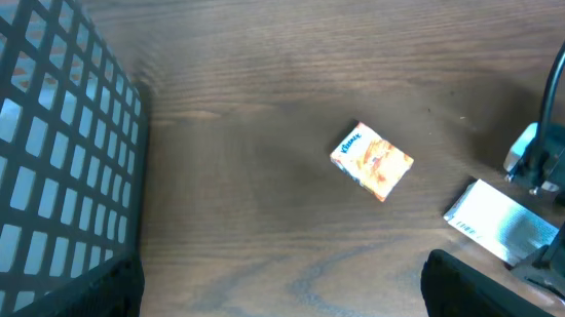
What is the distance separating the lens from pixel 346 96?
16.72 inches

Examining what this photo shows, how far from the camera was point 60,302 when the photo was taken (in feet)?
0.21

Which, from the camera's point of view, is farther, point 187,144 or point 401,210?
point 187,144

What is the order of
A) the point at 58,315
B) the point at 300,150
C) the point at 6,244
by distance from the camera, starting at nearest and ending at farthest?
1. the point at 58,315
2. the point at 6,244
3. the point at 300,150

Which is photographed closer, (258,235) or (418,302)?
(418,302)

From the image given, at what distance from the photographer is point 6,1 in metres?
0.20

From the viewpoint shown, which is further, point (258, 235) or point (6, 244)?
point (258, 235)

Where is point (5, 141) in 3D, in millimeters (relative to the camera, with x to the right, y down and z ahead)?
(-165, -10, 196)

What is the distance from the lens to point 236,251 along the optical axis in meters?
0.37

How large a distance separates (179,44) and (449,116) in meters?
0.39

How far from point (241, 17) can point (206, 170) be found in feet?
0.81

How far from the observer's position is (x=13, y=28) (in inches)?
8.14

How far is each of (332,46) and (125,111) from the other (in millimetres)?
278

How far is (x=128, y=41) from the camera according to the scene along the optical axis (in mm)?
509

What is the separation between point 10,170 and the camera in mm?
199

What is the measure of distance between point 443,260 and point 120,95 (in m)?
0.36

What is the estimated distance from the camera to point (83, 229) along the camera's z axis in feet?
0.89

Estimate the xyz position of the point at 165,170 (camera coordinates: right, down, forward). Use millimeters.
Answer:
(-146, 15, 418)

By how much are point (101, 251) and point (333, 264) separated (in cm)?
22.5

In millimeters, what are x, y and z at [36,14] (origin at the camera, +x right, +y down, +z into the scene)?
(-172, -101, 228)

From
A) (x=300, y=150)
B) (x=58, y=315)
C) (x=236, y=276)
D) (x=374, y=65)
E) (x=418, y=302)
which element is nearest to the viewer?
(x=58, y=315)

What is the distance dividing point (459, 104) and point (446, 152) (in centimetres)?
6.8

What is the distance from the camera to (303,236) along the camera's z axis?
368 millimetres
